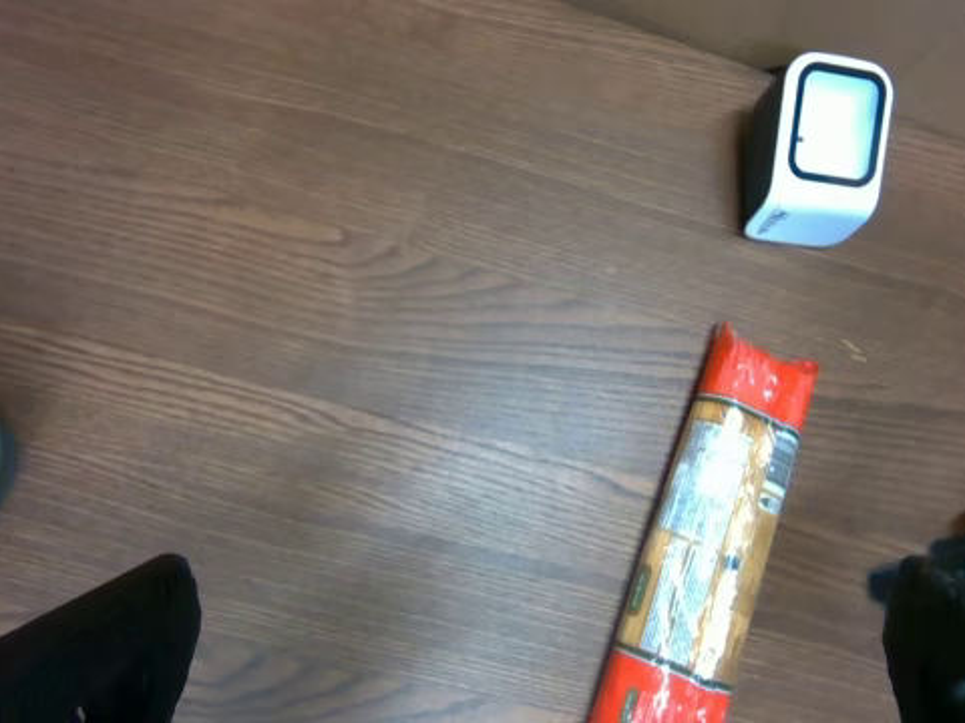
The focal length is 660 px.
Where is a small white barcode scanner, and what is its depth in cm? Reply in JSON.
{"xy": [821, 117], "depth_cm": 47.5}
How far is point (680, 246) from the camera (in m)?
0.517
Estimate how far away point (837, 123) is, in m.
0.477
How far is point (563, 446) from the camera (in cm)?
46.3
